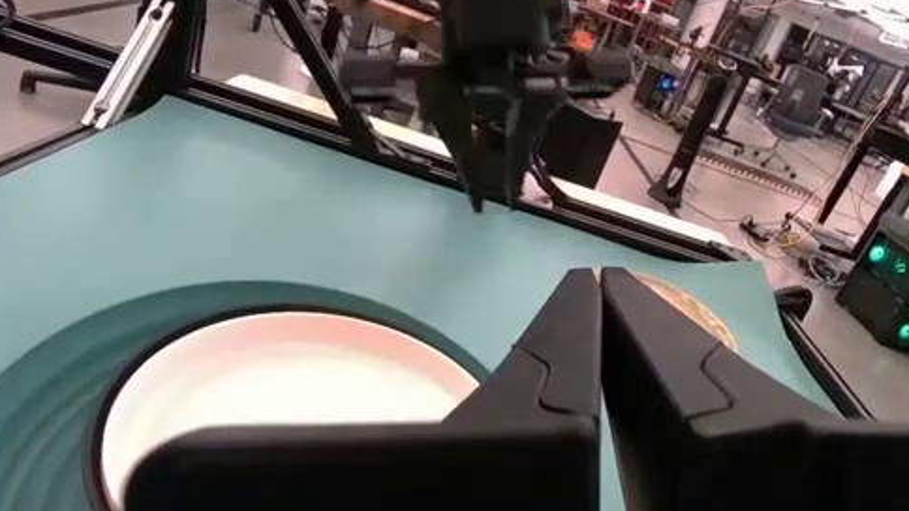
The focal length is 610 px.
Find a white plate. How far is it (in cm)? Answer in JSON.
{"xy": [275, 367], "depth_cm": 32.4}
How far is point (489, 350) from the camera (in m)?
0.46
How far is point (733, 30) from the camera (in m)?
4.89
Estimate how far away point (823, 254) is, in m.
3.70
